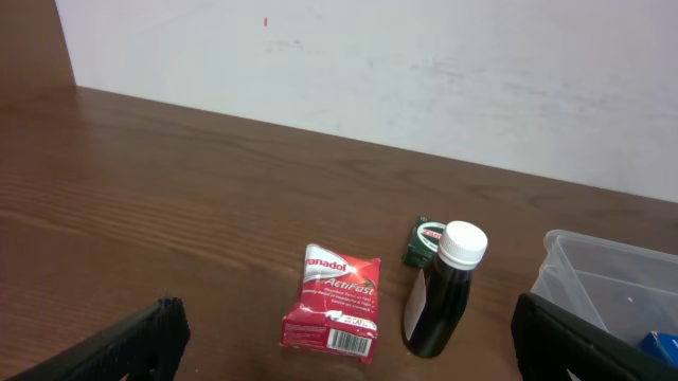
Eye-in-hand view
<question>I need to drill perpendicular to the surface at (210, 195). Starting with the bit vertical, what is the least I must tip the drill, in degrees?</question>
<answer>0</answer>
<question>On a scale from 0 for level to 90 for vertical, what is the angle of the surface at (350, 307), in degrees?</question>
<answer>6</answer>
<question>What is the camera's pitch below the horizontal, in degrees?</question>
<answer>32</answer>
